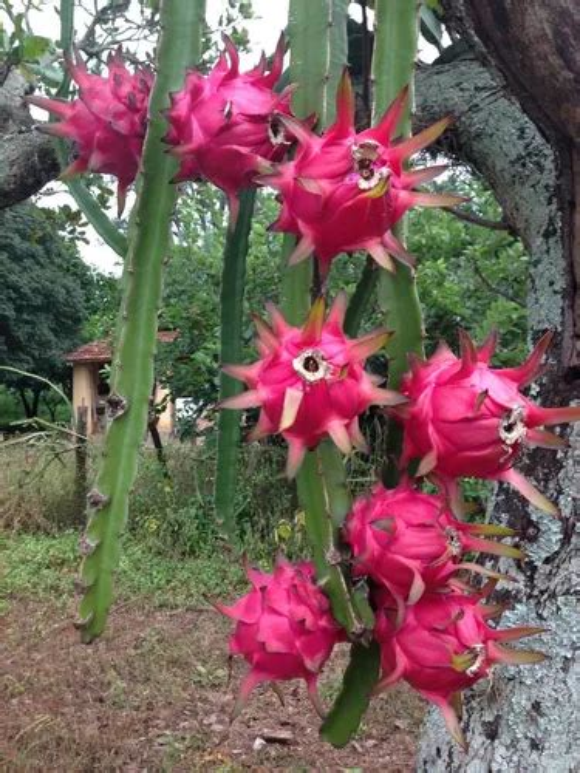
Using depth, how far is the cactus rib at (229, 359) from the pink dragon fruit at (351, 184), in inches?
14.3 inches
Need depth of the cactus rib at (229, 359) from the camera. I need it in inches.
53.6 inches
Looking at this photo, what's the depth of the pink dragon fruit at (351, 184), in inches?
40.8 inches
Is point (435, 569) out past 57 inches from the camera?
no
How much distance separates the camera from point (388, 316), in inches?
45.4 inches
Report the depth value at point (375, 156). I need it in inches.
41.1 inches
Point (316, 93) — depth, in inches?
47.0 inches
